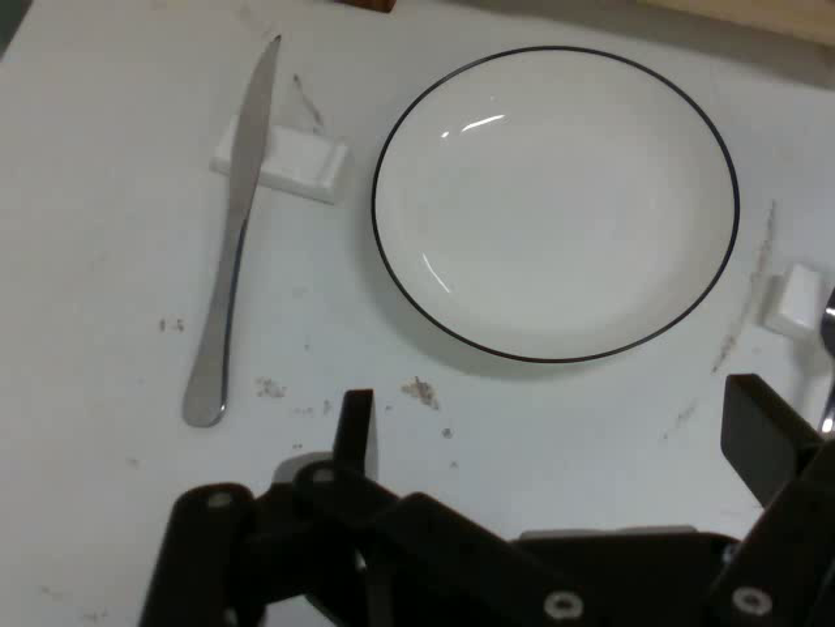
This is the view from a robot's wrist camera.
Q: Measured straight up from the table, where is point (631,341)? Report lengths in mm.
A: 15 mm
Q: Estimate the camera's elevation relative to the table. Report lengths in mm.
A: 380 mm
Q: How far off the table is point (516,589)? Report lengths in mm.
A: 279 mm
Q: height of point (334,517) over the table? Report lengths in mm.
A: 257 mm
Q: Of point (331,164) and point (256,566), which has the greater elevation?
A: point (256,566)
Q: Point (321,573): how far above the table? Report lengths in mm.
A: 245 mm
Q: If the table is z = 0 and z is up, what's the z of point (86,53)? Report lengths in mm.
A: 0 mm
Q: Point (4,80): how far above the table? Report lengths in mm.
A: 0 mm
